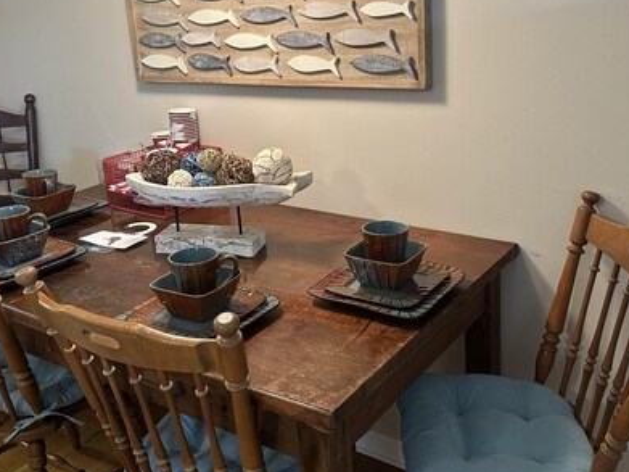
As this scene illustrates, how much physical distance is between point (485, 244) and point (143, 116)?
1.24 metres

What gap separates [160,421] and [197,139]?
93 centimetres

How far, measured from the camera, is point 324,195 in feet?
6.69

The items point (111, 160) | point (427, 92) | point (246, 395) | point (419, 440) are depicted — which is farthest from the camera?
point (111, 160)

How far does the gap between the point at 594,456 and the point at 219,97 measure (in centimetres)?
140

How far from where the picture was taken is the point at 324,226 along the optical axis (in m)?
1.93

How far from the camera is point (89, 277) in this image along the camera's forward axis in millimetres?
1670

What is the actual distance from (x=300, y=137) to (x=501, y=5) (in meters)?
0.69

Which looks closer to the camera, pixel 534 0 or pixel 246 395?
pixel 246 395

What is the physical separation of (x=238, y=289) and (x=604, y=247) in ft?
2.62

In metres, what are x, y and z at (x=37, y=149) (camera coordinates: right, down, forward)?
(-1.07, -0.34, 2.71)

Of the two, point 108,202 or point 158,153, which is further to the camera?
point 108,202

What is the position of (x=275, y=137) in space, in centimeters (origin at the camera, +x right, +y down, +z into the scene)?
(-11, -29, 207)

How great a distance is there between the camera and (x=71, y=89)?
8.25ft

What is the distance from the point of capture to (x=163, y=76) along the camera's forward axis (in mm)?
2198

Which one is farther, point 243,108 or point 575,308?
point 243,108

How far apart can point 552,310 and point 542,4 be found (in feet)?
2.33

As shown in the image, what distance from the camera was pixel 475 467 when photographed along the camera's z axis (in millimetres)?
1388

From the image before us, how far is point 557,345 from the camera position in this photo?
1729 millimetres

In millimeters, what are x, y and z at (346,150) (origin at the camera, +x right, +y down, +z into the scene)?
(90, -239, 1944)

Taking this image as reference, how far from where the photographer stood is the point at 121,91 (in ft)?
7.78

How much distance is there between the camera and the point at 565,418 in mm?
1531

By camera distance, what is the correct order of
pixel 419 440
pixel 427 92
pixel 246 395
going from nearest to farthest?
1. pixel 246 395
2. pixel 419 440
3. pixel 427 92
